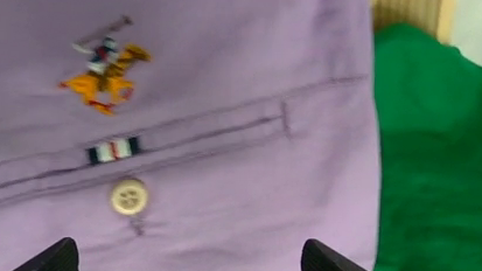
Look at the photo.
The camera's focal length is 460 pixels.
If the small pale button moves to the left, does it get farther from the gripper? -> Yes
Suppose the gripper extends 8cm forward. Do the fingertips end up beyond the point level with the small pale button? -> Yes
